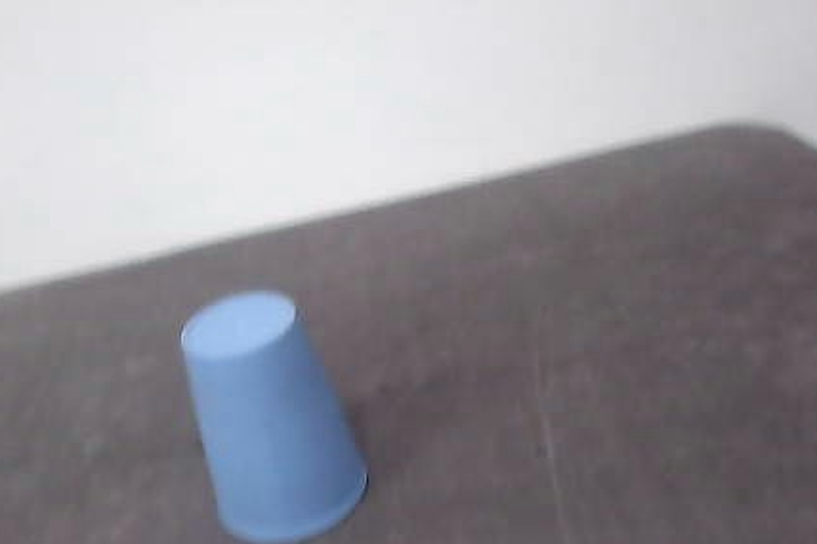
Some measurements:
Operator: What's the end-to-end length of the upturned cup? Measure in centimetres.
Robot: 12.6 cm.
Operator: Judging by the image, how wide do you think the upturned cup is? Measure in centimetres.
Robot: 7.1 cm.
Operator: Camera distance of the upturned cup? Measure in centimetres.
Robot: 40.2 cm.
